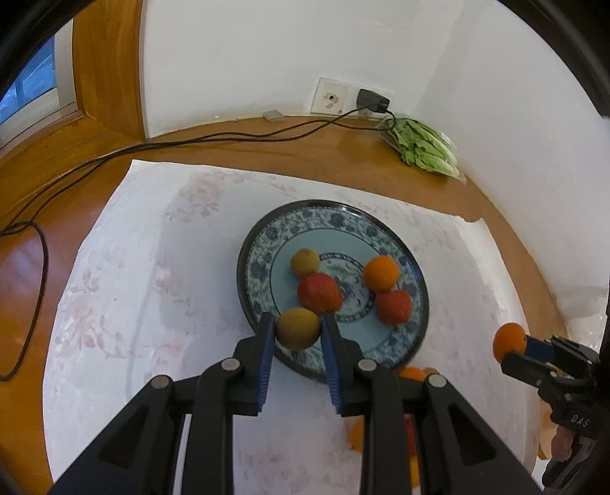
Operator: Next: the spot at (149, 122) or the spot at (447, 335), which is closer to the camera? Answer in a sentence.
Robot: Comparing how far the spot at (149, 122) and the spot at (447, 335) are from the camera, the nearer is the spot at (447, 335).
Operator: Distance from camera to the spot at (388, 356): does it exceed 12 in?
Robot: No.
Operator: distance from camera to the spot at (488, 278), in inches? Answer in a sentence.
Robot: Seen from the camera, the spot at (488, 278) lies at a depth of 10.6 in.
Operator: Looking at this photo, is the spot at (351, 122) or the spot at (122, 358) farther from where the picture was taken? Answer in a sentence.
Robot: Of the spot at (351, 122) and the spot at (122, 358), the one sitting further away is the spot at (351, 122).
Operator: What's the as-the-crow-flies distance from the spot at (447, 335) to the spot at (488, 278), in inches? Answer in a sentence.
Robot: A string stretched from the spot at (447, 335) to the spot at (488, 278) would measure 6.2 in.
